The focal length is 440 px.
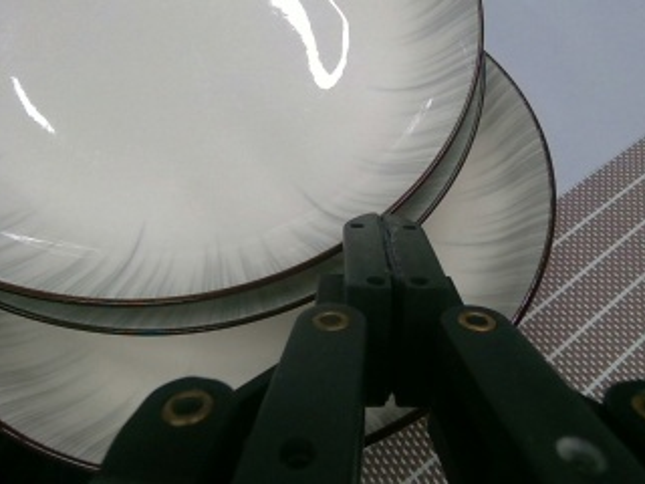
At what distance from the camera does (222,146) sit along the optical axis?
0.560 feet

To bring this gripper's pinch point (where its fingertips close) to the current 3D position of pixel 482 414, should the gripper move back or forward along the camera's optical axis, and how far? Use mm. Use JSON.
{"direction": "back", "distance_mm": 55}

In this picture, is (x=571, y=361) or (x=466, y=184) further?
(x=466, y=184)

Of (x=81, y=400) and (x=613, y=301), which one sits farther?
(x=613, y=301)

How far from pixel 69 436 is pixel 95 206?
3.36 inches

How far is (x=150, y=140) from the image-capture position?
17.1 centimetres

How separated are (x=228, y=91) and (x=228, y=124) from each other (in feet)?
0.048

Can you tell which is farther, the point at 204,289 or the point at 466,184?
the point at 466,184

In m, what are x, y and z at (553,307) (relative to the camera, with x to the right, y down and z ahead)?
(0.074, 0.021, 0.136)

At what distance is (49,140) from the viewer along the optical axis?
0.171m

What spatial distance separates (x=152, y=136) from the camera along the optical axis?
17.2 cm

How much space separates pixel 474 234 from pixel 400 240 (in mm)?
56

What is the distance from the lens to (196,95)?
177 mm

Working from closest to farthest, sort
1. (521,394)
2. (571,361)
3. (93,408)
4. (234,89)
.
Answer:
(521,394) → (93,408) → (571,361) → (234,89)

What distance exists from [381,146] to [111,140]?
0.103m

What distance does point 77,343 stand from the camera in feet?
0.406

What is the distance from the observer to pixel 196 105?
6.93 inches

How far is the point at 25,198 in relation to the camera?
158 mm

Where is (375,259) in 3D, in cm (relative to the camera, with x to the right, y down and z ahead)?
(1.1, 0.4, 9.0)

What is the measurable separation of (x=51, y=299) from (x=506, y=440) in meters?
0.114

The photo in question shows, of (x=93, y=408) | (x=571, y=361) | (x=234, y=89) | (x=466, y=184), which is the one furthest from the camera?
(x=234, y=89)

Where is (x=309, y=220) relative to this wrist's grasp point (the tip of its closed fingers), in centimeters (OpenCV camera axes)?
(-1.9, -1.4, 4.3)

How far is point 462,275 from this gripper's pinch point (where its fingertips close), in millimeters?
34

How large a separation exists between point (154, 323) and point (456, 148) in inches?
4.30

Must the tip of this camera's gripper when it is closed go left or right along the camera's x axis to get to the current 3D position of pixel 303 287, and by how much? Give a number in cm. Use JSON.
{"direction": "left", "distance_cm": 2.0}

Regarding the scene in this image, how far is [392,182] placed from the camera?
155 millimetres

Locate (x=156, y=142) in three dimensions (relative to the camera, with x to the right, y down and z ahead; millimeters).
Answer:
(-64, -38, 171)
